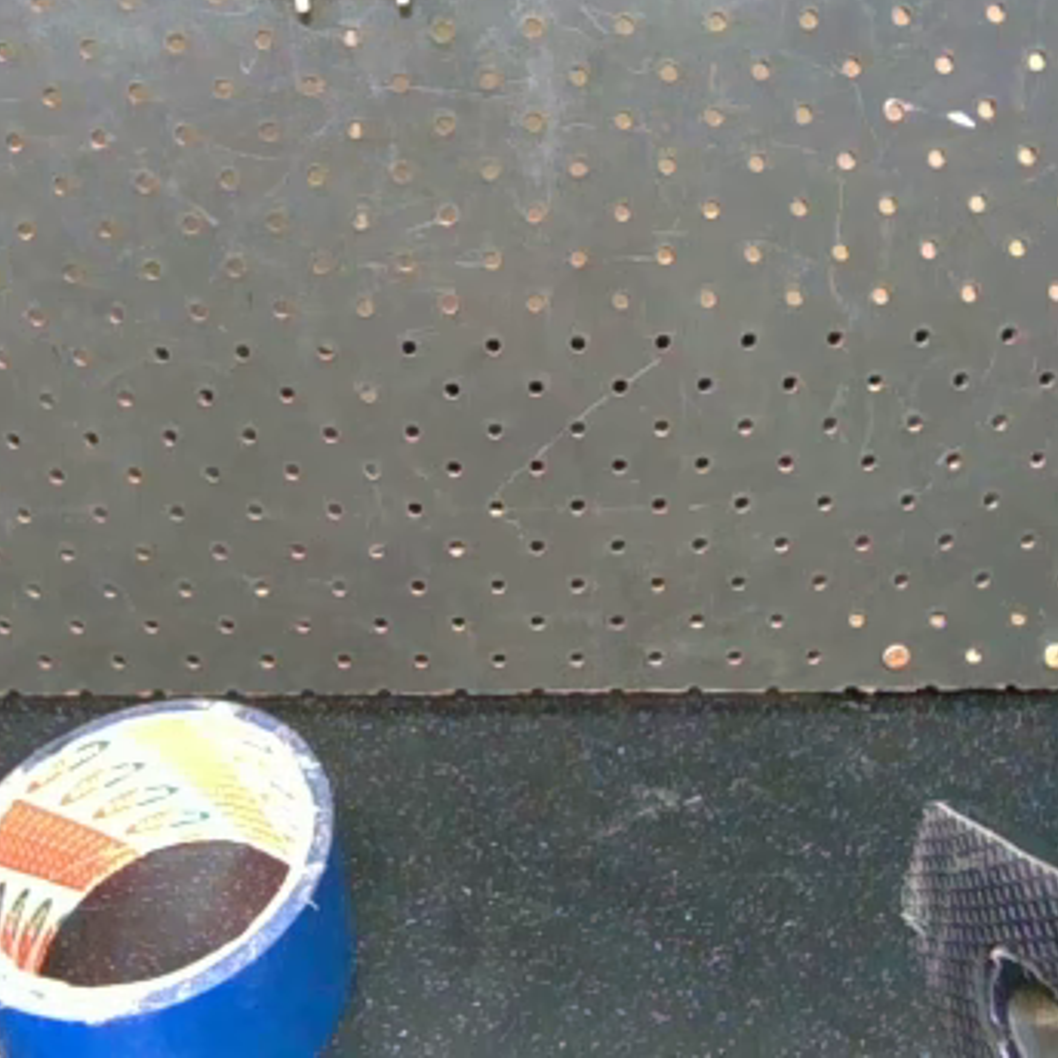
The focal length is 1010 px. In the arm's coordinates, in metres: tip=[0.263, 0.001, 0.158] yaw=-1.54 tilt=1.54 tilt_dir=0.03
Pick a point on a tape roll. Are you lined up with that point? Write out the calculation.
Tape roll: at (158, 887)
Where the gripper would land if lowered vertically: below the image
Error right in the image ≈ -0.087 m
Error up in the image ≈ 0.112 m
Image right, in the arm's axes = (cos(yaw), sin(yaw)) = (cos(-1.54), sin(-1.54)) = (0.031, -1.000)
Image up, in the arm's axes = (-sin(yaw), cos(yaw)) = (1.000, 0.031)
Move = error right · image right + error up · image up = -0.087 · (0.031, -1.000) + 0.112 · (1.000, 0.031) = (0.109, 0.090) m
Target = tip + move = (0.263, 0.001) + (0.109, 0.090) = (0.372, 0.091) m
Length of the move = √(0.109² + 0.090²) = 0.141 m
Lined up (within 0.02 m)? 0.141 ≥ 0.02, so no
